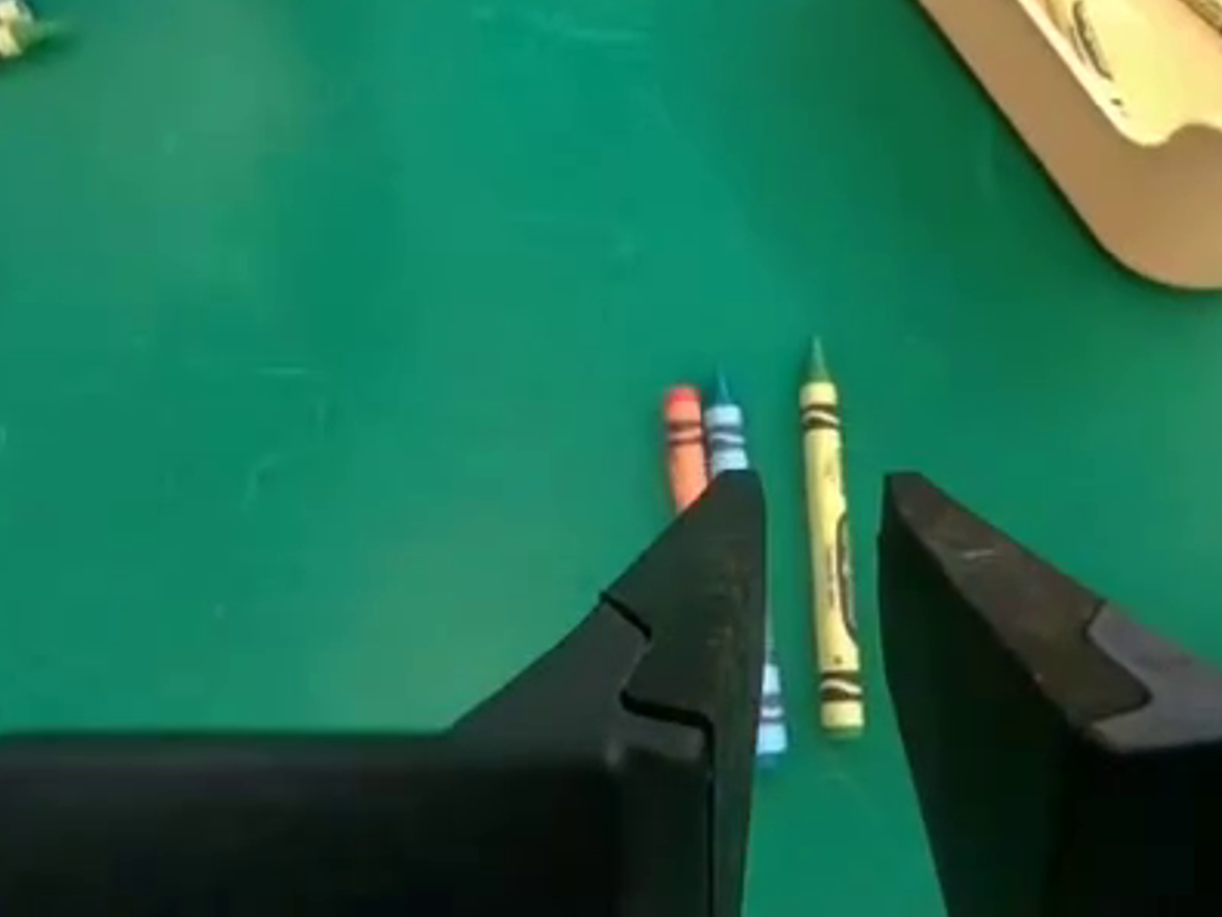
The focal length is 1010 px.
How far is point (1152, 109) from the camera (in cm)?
27.5
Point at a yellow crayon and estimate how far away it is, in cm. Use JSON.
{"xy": [825, 551], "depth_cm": 22.2}
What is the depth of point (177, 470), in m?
0.235
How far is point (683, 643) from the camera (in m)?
0.068
